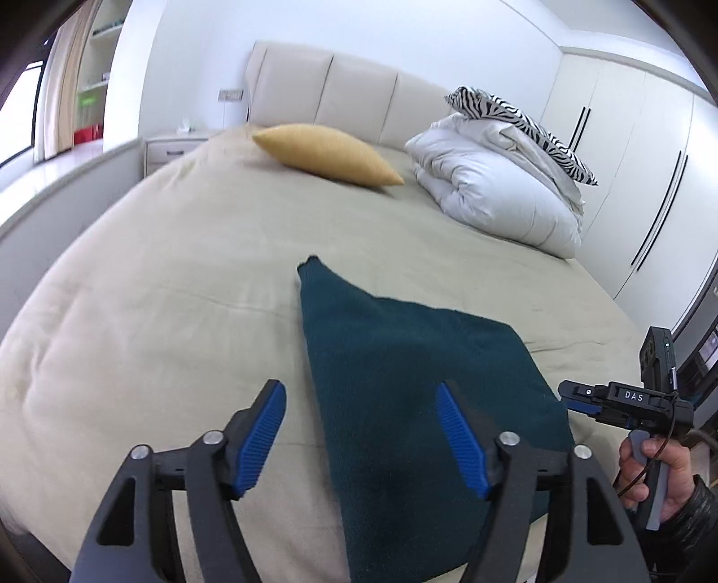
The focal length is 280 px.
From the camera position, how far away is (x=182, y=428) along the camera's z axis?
148mm

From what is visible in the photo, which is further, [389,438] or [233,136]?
[233,136]

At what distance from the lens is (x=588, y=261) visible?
1408 millimetres

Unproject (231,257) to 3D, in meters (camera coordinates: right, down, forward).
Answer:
(-0.155, -0.060, 0.301)

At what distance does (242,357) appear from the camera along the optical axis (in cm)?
20.9

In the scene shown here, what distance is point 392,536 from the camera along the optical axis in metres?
0.11

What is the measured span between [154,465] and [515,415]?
9.96 inches

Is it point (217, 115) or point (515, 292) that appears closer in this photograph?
point (515, 292)

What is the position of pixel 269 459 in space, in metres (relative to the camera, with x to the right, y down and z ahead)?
(-0.060, 0.101, 0.156)

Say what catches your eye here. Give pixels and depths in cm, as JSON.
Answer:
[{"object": "bed", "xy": [157, 278], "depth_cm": 23.9}, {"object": "yellow pillow", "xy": [328, 155], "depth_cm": 60.1}, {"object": "headboard", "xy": [359, 90], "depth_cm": 131.0}, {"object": "dark green garment", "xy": [418, 372], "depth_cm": 20.6}]

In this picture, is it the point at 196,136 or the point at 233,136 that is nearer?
the point at 233,136

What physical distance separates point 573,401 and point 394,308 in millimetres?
229

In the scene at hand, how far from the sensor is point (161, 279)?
0.24 meters

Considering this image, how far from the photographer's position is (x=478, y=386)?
22.1 cm

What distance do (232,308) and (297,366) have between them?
9.0cm

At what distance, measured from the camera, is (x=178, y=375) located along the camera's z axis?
0.17m

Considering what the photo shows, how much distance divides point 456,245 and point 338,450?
506 millimetres

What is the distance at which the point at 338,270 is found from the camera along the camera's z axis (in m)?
0.35
